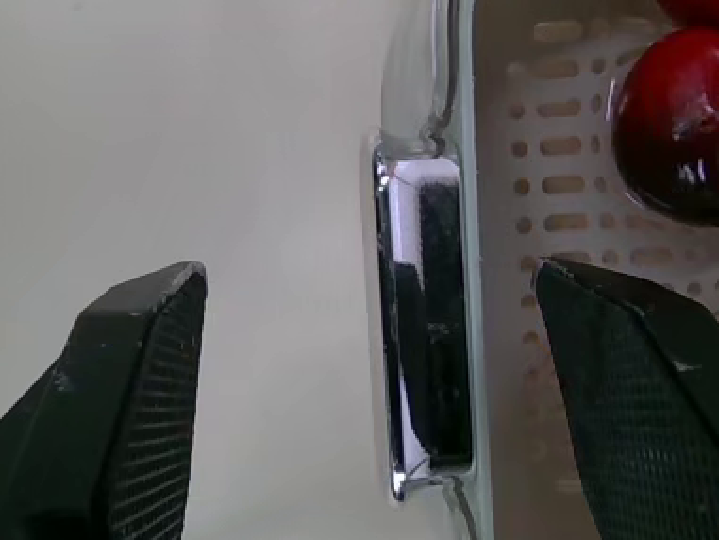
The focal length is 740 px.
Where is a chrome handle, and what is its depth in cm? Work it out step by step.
Position in the image: (412, 202)
Edge pixels: (409, 146), (427, 484)
Size in the image = sqrt((427 - 409)**2 + (484 - 146)**2) = 338 px
Actual size ~ 4.5 cm
Distance from the camera = focal length * actual size / size in the image = 740 * 4.5 / 338 = 9.9 cm
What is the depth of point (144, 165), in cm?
16.5
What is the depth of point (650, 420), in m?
0.071
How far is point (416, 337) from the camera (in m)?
0.096
